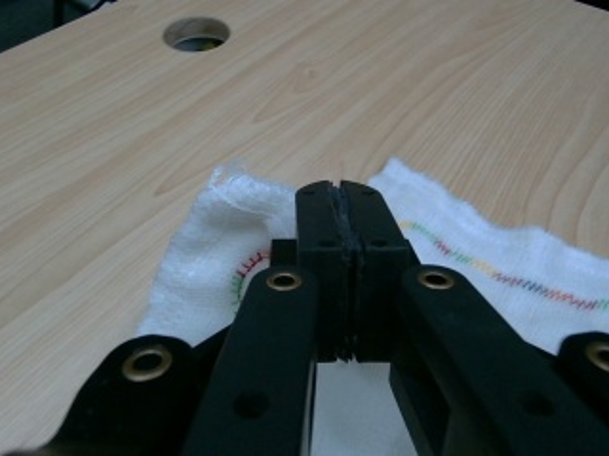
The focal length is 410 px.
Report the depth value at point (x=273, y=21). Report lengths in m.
Approximately 0.322 m.

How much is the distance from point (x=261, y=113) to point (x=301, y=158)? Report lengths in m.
Close to 0.046 m.

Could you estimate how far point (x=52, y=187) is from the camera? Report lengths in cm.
The depth is 21.8 cm.

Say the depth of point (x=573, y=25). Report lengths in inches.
13.1 in.

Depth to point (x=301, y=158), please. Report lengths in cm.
That's 23.6 cm.

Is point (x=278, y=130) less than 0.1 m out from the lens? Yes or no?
No

